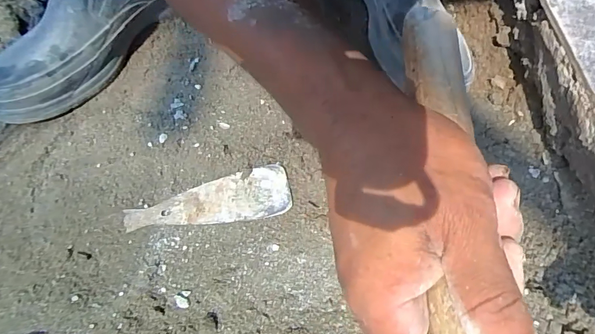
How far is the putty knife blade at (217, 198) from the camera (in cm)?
33.8
